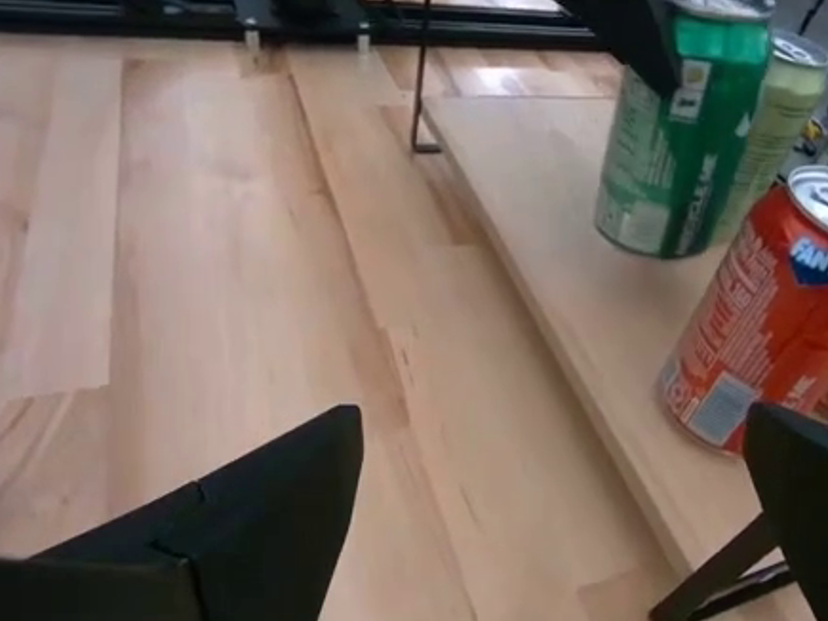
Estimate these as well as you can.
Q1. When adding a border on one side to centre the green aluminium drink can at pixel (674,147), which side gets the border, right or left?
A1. right

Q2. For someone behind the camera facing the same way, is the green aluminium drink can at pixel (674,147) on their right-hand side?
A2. yes

